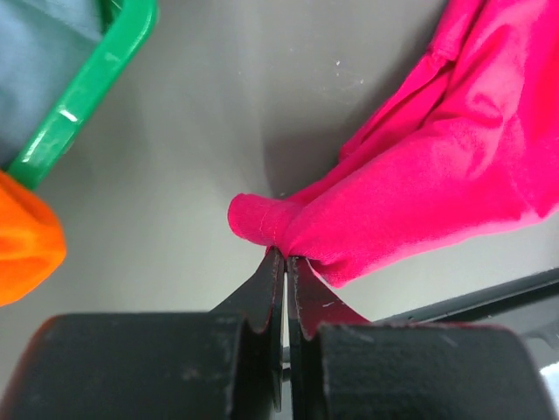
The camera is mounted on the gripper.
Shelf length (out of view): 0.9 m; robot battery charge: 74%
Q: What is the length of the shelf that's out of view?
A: 0.9 m
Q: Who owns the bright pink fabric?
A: Can't tell from the photo
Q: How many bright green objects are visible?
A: One
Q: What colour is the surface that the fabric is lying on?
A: Grey
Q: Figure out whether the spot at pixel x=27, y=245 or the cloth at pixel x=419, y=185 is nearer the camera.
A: the spot at pixel x=27, y=245
